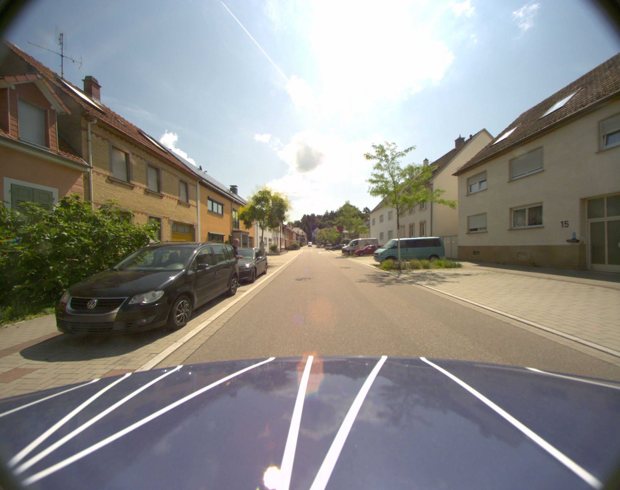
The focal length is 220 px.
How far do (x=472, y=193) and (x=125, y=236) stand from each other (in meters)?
20.4

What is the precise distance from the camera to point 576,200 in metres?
9.70

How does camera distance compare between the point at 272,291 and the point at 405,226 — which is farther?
the point at 405,226

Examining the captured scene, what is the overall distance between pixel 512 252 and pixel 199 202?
21376 mm

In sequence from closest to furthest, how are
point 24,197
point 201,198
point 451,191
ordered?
point 24,197, point 201,198, point 451,191

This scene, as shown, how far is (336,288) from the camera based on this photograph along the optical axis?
834 centimetres

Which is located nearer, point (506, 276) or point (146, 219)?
point (506, 276)

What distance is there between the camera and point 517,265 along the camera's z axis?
12345 mm

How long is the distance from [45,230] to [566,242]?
64.4ft

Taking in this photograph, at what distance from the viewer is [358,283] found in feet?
30.5

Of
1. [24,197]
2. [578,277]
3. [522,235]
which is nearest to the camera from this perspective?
[24,197]

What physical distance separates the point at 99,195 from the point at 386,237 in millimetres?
32296

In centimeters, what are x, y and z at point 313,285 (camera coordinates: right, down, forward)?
(11, 159, 907)

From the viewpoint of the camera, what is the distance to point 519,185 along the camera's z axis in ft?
40.3

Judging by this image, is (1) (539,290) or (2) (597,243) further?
(2) (597,243)

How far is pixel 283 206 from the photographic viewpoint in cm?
1656

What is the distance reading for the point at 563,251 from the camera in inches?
400

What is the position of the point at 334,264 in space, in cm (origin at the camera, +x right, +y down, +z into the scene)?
(196, 142, 1793)

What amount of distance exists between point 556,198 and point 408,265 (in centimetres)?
736

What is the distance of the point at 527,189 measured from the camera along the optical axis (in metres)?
11.9

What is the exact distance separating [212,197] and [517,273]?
70.3 feet

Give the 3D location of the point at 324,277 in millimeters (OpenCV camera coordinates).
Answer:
(708, 1531, 11164)

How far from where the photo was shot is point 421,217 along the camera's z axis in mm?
23360
